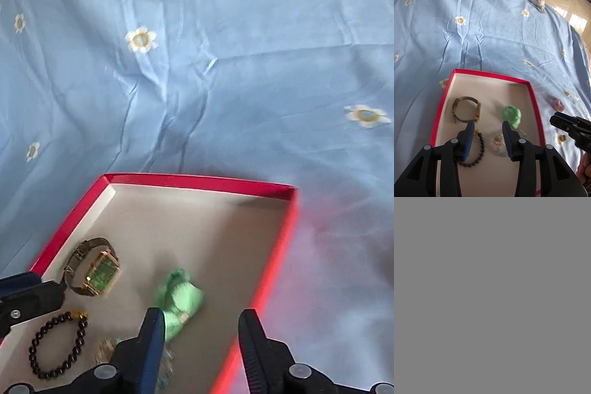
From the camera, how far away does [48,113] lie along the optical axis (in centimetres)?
52.3

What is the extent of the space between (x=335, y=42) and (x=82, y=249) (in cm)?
37.7

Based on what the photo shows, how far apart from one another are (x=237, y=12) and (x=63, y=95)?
1.109 feet

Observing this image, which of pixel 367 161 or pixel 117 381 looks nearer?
pixel 117 381

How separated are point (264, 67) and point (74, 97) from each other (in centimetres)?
33.1

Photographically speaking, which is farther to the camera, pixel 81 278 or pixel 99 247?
pixel 99 247

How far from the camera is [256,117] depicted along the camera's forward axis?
1.042 ft

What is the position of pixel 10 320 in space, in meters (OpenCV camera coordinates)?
(-0.103, 0.063, 0.126)

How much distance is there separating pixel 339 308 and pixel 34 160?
559 mm

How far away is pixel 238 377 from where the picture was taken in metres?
0.15

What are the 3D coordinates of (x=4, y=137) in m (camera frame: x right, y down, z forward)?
(-0.487, -0.172, 0.625)

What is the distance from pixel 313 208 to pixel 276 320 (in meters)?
0.09

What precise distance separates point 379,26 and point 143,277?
39.2 centimetres

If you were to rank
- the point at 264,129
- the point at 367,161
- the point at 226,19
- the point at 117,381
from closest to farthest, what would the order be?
1. the point at 117,381
2. the point at 367,161
3. the point at 264,129
4. the point at 226,19

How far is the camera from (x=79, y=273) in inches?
9.84

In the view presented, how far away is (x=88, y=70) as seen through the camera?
17.60 inches

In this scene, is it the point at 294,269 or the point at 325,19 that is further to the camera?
the point at 325,19

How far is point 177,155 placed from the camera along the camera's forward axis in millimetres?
329

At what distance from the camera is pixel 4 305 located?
0.411 feet

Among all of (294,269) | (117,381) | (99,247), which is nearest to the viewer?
(117,381)

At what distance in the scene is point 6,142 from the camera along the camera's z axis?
625 mm

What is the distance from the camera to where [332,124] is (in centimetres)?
26.5

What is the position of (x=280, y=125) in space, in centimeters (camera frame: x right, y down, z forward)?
(8.6, -7.6, 29.1)
